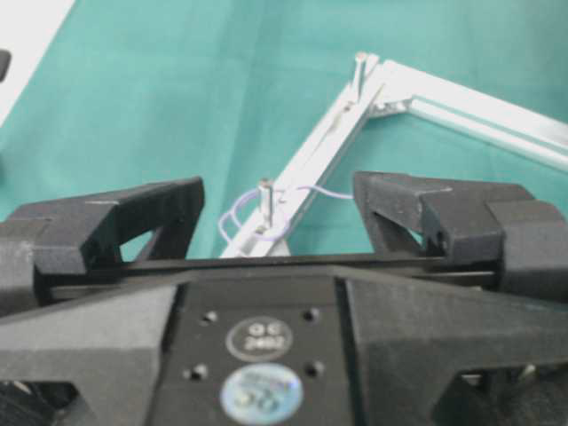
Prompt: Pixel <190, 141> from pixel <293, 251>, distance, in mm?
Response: 147 millimetres

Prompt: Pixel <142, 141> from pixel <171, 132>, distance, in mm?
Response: 27 millimetres

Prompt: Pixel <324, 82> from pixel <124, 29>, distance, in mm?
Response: 210 millimetres

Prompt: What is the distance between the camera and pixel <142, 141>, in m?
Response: 0.509 metres

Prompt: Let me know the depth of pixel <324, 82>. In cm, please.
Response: 54.3 centimetres

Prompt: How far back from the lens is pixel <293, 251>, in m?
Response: 0.442 metres

